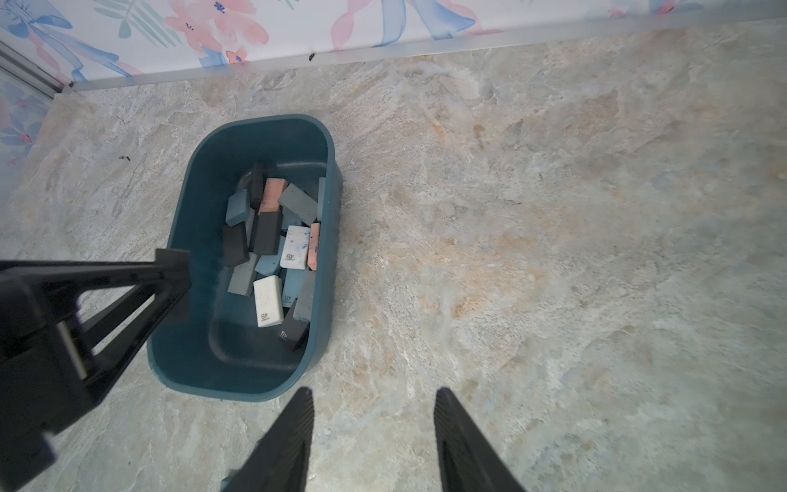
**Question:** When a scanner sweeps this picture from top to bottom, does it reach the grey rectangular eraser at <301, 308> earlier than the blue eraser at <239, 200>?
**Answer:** no

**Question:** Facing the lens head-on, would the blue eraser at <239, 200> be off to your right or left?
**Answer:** right

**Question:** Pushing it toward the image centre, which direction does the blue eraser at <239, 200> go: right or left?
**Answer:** right

